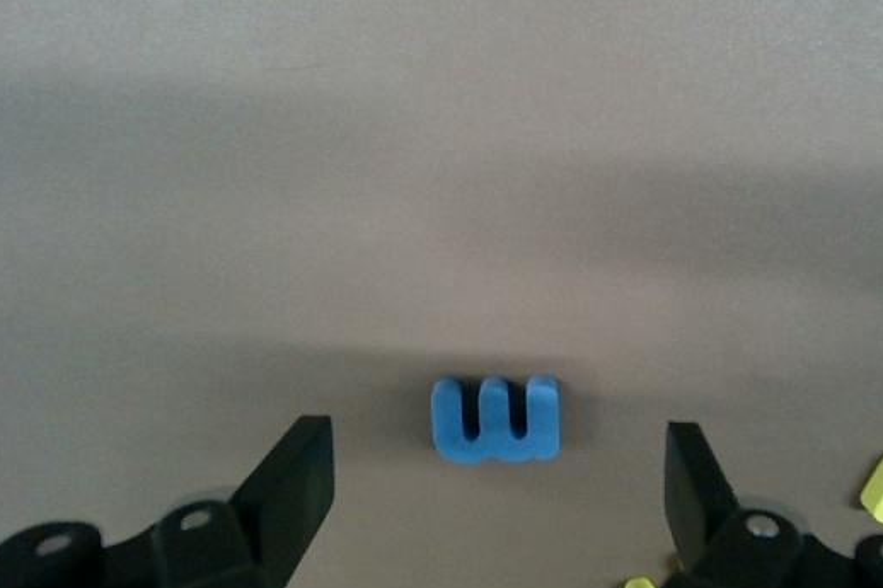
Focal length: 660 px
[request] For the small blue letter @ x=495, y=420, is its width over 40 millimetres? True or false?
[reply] false
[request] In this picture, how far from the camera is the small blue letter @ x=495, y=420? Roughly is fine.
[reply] About 19 centimetres.
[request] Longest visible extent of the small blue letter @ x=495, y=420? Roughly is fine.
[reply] Estimated 4 centimetres.
